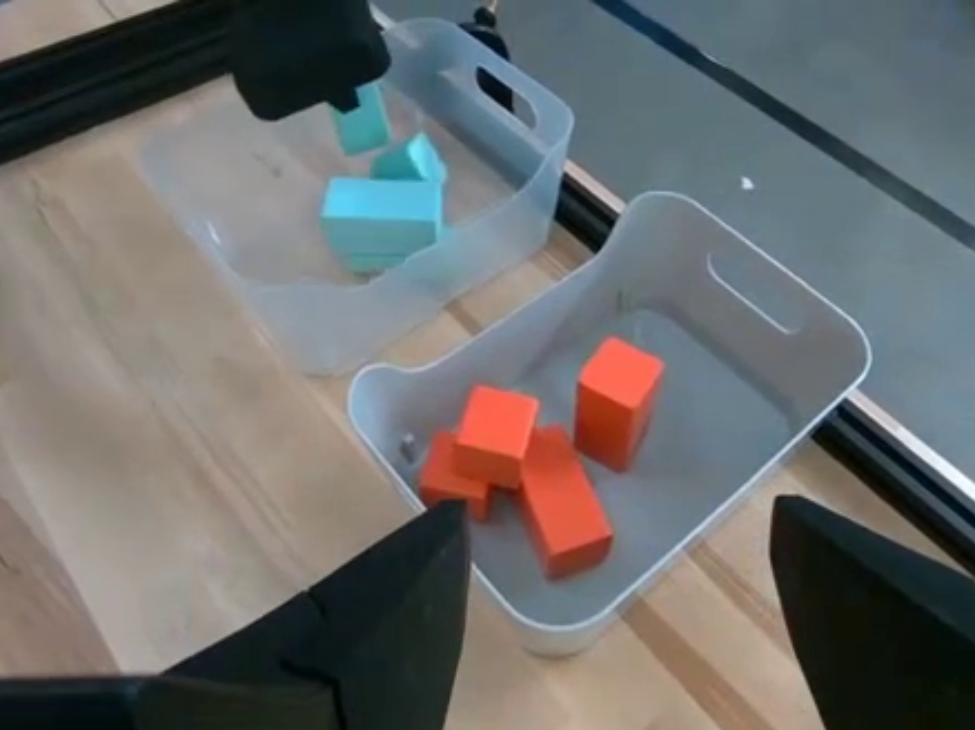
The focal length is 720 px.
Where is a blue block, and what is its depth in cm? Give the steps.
Location: (410, 163)
Edge pixels: (379, 155), (439, 158)
Span in the image = √((439 - 379)² + (158 - 155)²) = 60 px
Real span ≈ 3.5 cm
Depth = focal length × real span / span in the image = 720 × 3.5 / 60 = 42.0 cm
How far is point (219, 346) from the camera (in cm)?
40.3
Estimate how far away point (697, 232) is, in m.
0.363
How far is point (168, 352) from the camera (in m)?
0.398
